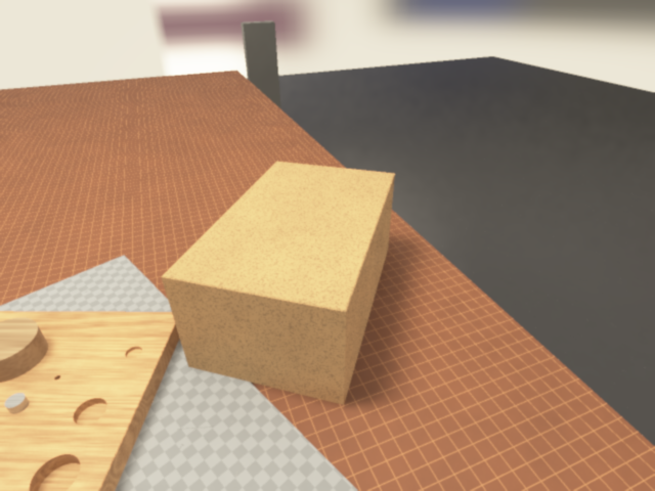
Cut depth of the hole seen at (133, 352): 0.004 meters
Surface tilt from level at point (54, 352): 0 deg
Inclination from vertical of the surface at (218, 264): 90 deg
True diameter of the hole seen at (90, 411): 0.022 meters
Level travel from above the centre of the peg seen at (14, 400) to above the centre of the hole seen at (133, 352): 0.079 meters
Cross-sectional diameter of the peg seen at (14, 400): 0.012 meters
